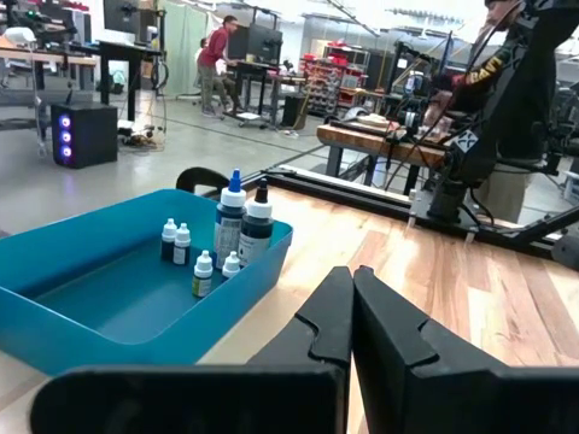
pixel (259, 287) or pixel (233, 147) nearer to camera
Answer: pixel (259, 287)
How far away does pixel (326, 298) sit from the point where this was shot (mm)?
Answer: ~82 mm
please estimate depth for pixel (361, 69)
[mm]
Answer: ~4668 mm
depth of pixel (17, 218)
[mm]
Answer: ~2277 mm
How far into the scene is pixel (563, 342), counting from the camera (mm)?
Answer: ~419 mm
